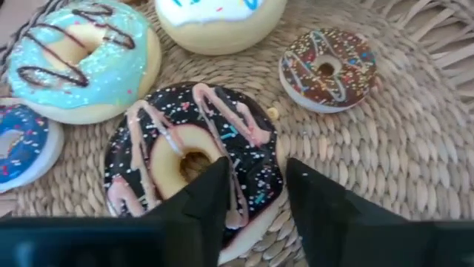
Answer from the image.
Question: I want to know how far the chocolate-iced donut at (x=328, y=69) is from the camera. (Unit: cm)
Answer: Approximately 12.5 cm

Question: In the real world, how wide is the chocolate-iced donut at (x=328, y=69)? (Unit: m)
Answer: Approximately 0.047 m

